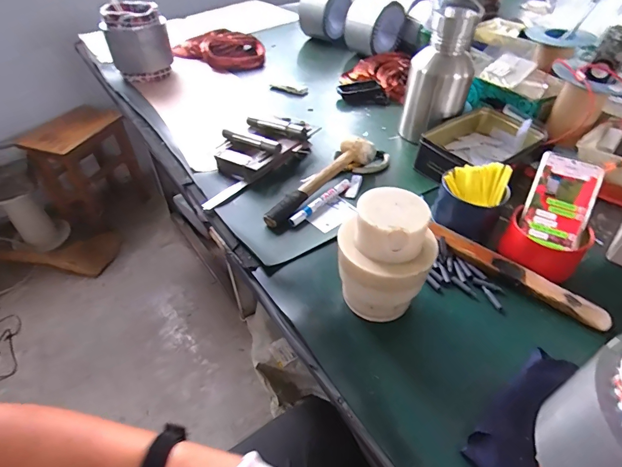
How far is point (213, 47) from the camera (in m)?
1.120
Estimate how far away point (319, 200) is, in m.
0.639
